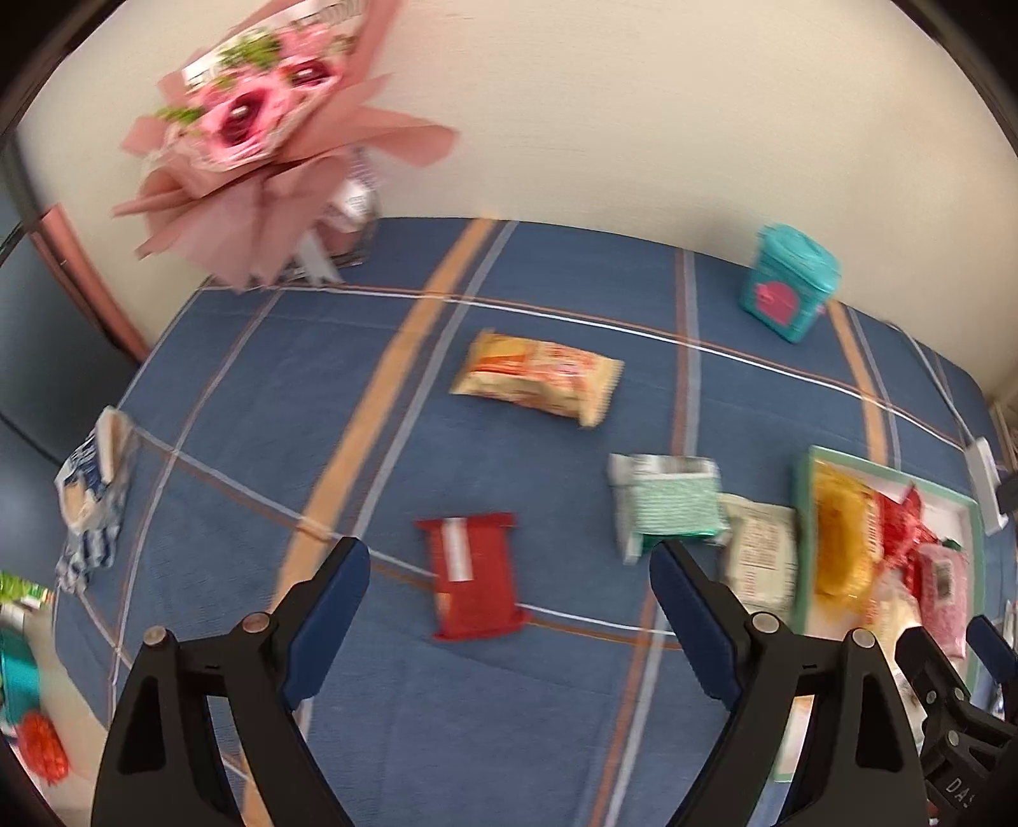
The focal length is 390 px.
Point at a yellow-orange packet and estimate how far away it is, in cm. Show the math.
Pixel: (549, 377)
Endpoints: (467, 358), (610, 395)
Apparent span = sqrt((610 - 467)^2 + (395 - 358)^2) = 148 px
Real span ≈ 10.1 cm
Distance = focal length * real span / apparent span = 390 * 10.1 / 148 = 26.6 cm
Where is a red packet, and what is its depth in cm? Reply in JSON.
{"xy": [475, 593], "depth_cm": 19.7}
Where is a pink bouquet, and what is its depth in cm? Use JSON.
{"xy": [252, 150], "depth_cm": 17.7}
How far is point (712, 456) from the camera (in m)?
0.248
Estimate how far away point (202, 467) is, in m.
0.268
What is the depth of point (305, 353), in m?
0.319
